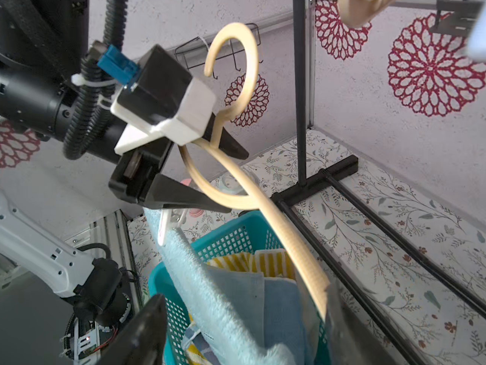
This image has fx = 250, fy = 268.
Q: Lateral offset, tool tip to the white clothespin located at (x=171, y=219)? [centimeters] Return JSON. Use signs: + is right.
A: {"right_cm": -7.8}
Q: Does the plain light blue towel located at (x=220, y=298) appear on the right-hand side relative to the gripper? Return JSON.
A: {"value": false}
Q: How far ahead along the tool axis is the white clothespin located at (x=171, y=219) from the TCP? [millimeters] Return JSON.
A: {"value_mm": 142}
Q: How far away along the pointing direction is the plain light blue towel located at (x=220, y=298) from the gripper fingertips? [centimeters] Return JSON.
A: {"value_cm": 7.8}
